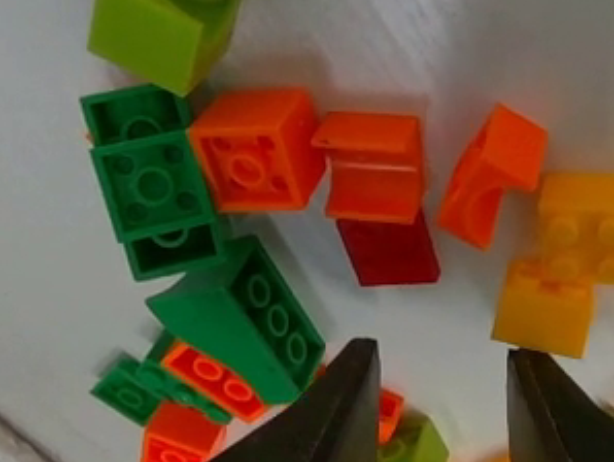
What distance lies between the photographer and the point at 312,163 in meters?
0.138

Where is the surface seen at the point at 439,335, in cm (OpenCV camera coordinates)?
(2.7, 2.1, 16.3)

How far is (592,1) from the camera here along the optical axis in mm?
110

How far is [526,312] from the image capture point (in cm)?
13.2

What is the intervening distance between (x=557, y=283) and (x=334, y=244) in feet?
0.147

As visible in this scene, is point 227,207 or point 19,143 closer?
point 227,207

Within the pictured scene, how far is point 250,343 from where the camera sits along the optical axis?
0.521 feet

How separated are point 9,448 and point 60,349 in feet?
0.156

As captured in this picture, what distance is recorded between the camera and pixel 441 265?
0.150 metres

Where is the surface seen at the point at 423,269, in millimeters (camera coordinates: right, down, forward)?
(22, 7, 149)

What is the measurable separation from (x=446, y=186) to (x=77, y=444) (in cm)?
14.4

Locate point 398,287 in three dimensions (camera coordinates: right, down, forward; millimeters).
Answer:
(18, 11, 158)

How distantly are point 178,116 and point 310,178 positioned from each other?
0.024 metres

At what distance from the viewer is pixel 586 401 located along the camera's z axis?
105mm

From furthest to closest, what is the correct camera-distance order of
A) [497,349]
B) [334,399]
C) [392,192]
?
1. [497,349]
2. [392,192]
3. [334,399]

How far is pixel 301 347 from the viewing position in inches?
6.64

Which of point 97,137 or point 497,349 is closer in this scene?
point 97,137

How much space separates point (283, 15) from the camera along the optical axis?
0.130 m

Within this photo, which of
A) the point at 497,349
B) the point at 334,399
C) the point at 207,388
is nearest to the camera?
the point at 334,399

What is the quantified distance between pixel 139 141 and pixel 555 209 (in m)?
0.067

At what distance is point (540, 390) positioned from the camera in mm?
110

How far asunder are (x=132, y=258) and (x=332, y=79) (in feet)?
0.147

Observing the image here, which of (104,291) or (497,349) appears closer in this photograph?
(497,349)
